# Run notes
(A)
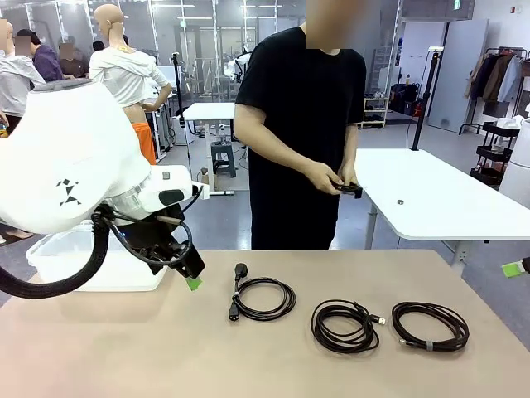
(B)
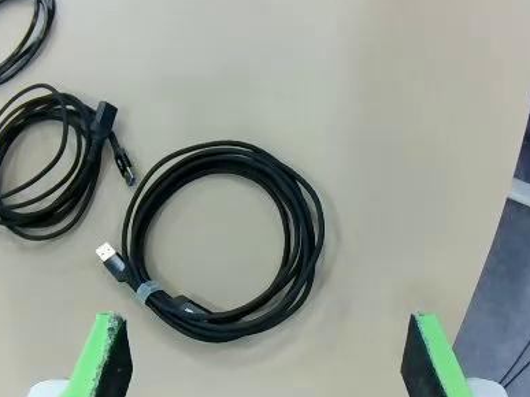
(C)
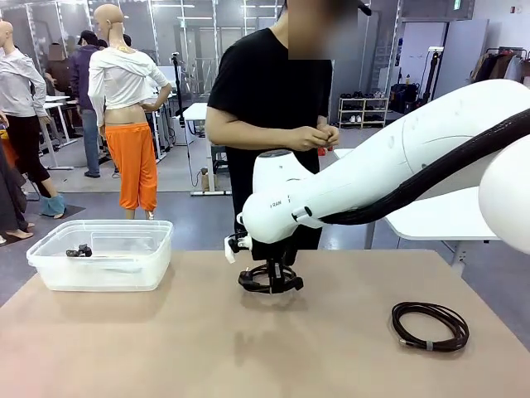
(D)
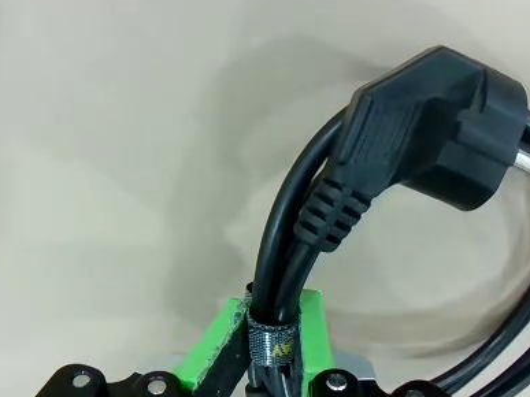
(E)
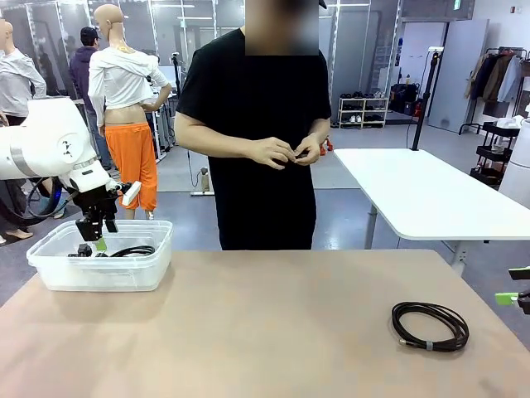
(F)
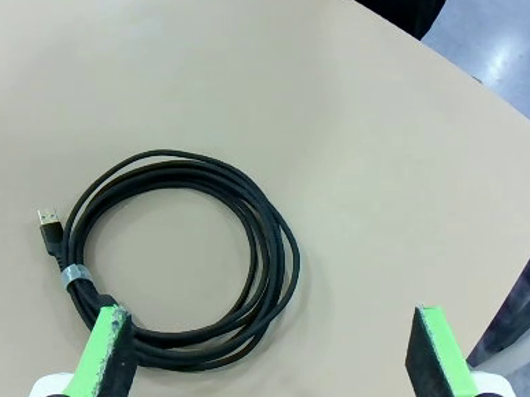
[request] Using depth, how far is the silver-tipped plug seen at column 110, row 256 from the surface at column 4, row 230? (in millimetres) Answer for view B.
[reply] The surface at column 4, row 230 lies at a distance from the silver-tipped plug seen at column 110, row 256 of about 131mm.
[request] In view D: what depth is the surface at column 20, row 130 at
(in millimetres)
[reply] From where the picture was taken, the surface at column 20, row 130 is about 155mm away.
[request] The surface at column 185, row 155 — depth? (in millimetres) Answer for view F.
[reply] Relative to the camera, the surface at column 185, row 155 sits at a depth of 349mm.
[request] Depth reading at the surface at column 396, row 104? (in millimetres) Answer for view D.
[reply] The depth at the surface at column 396, row 104 is 116mm.
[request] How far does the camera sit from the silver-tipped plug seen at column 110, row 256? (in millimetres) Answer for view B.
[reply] The camera's distance to the silver-tipped plug seen at column 110, row 256 comes out to 366mm.
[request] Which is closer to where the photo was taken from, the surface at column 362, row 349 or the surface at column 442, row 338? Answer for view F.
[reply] Comparing the surface at column 362, row 349 with the surface at column 442, row 338, the nearer to the camera is the surface at column 442, row 338.
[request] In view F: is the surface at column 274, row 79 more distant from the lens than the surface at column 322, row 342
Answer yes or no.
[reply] yes
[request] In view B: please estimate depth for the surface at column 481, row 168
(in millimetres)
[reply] The depth at the surface at column 481, row 168 is 356mm.
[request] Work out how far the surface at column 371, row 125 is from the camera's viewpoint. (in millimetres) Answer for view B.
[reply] The z-distance from the camera to the surface at column 371, row 125 is 384mm.
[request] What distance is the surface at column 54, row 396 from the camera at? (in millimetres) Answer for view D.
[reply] From the look of it, the surface at column 54, row 396 is 96mm from the camera.
